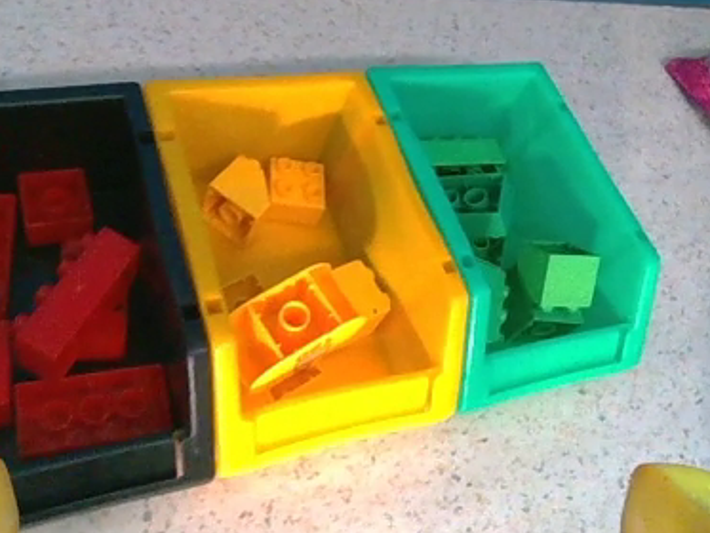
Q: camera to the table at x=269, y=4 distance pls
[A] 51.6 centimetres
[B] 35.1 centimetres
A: [A]
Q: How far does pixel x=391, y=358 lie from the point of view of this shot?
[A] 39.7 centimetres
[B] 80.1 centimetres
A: [A]
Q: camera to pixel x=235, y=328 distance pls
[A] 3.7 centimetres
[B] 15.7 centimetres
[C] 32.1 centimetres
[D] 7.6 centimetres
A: [C]
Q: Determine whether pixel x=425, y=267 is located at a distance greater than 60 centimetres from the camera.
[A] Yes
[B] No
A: [B]
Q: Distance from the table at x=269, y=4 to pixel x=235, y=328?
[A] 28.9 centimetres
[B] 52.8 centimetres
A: [A]
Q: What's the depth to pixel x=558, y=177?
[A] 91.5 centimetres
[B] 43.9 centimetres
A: [B]
